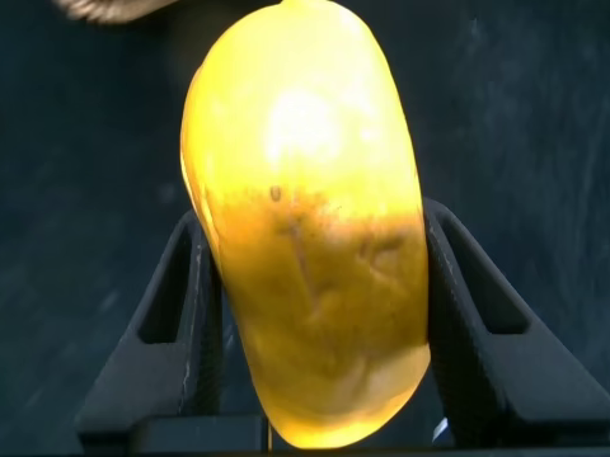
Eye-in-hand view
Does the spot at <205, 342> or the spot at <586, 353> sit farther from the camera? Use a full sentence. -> Between the spot at <586, 353> and the spot at <205, 342>, the one that lies farther from the camera is the spot at <586, 353>.
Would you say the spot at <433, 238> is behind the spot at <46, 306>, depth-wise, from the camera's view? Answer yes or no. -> No
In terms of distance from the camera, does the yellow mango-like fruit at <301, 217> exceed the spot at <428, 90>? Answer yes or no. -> No
